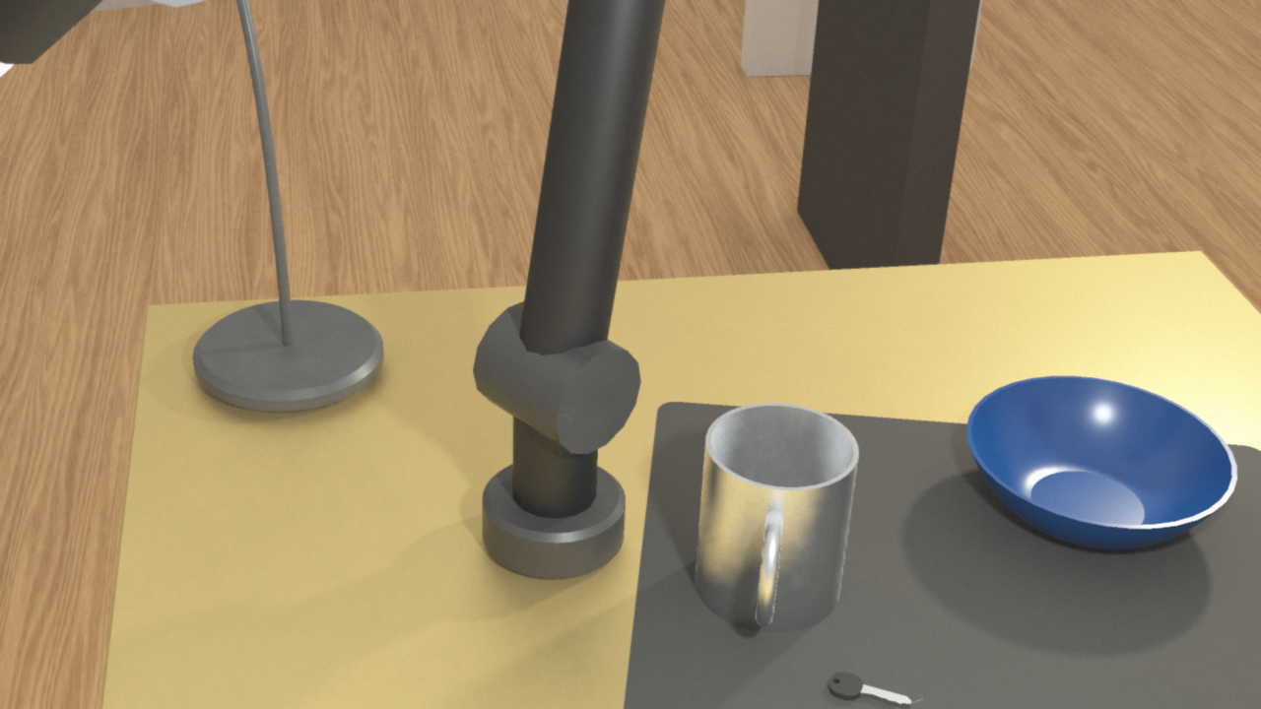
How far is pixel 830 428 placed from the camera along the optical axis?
1019 millimetres

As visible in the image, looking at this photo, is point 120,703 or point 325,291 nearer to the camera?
point 120,703

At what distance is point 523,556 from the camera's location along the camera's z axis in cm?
103.3

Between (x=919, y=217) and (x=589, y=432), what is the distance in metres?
1.579

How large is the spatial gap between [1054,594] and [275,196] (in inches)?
22.45

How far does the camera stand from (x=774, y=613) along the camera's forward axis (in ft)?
3.288

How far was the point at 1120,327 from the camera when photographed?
1.329m

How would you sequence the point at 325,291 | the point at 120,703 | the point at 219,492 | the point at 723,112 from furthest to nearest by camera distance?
the point at 723,112 → the point at 325,291 → the point at 219,492 → the point at 120,703

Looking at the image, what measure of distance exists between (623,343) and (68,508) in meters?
1.213

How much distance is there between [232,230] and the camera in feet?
9.485

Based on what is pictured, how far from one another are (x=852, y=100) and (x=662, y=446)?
5.293 feet

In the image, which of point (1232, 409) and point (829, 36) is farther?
point (829, 36)

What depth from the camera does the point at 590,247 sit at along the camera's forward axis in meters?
0.953

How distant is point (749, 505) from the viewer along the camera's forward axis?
3.172 ft

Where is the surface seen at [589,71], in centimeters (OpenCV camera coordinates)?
(-2.2, -15.0, 91.1)

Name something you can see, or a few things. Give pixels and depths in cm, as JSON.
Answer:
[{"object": "mug", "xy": [771, 530], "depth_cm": 94.8}]

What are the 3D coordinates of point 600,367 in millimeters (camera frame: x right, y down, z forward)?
(-17, 8, 980)

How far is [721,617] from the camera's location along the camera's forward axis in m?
1.018
